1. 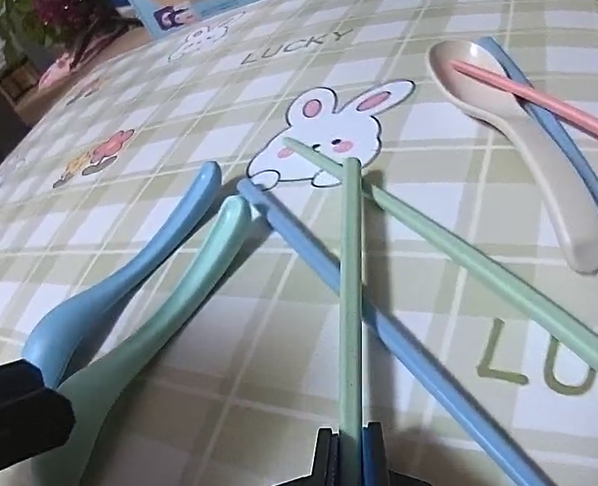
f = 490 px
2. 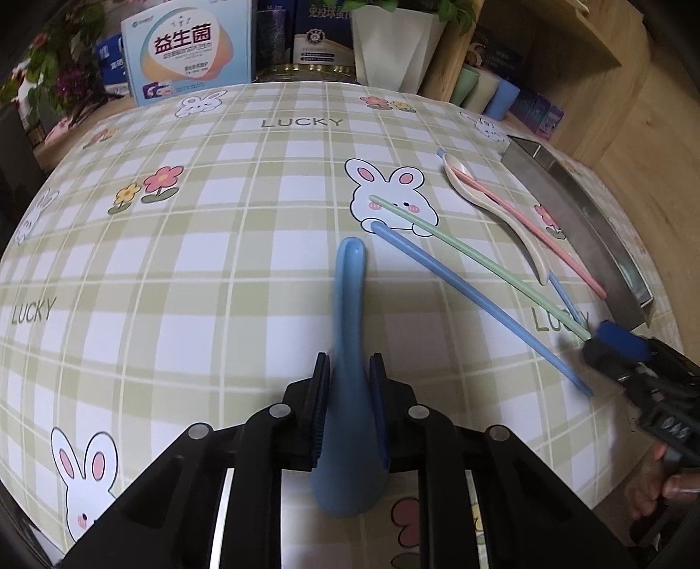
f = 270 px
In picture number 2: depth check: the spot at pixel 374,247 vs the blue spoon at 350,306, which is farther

spot at pixel 374,247

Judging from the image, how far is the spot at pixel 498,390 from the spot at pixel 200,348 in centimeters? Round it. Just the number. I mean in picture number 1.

11

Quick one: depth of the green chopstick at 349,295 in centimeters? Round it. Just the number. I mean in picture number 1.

15

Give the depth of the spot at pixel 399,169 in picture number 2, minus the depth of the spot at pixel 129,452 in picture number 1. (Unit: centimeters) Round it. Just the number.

7

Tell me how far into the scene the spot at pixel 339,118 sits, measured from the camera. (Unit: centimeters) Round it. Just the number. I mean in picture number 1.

25

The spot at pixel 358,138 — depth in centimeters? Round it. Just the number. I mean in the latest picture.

25

